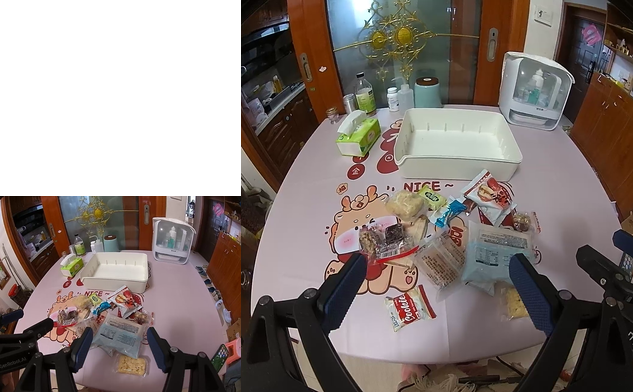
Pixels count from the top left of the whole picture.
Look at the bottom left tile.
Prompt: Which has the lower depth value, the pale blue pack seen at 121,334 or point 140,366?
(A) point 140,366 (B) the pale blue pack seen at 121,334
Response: (A) point 140,366

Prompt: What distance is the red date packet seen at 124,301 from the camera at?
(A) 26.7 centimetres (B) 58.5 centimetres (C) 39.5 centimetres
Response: (C) 39.5 centimetres

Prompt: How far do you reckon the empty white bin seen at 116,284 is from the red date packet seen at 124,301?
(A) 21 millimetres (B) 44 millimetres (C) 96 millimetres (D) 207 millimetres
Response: (C) 96 millimetres

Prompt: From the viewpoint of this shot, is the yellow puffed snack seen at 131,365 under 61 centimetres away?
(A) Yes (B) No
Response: (A) Yes

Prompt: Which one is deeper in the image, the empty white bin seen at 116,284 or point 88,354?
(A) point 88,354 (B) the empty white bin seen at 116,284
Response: (B) the empty white bin seen at 116,284

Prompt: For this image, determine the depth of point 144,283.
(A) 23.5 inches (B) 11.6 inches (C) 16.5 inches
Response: (C) 16.5 inches

